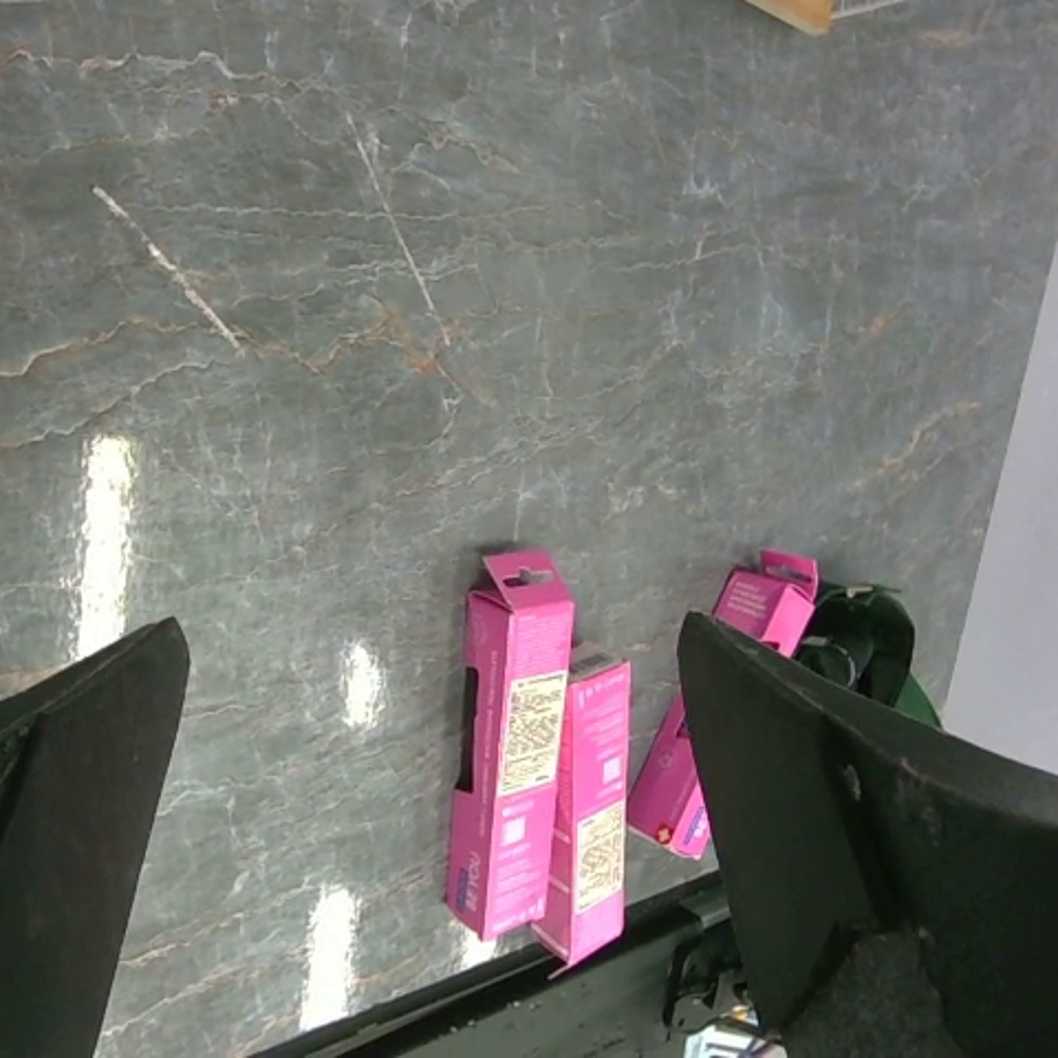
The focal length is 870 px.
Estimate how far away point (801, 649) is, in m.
0.51
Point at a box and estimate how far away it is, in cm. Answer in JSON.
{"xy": [523, 616], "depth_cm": 36.1}
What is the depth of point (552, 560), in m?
0.41
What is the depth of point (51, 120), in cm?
24.5
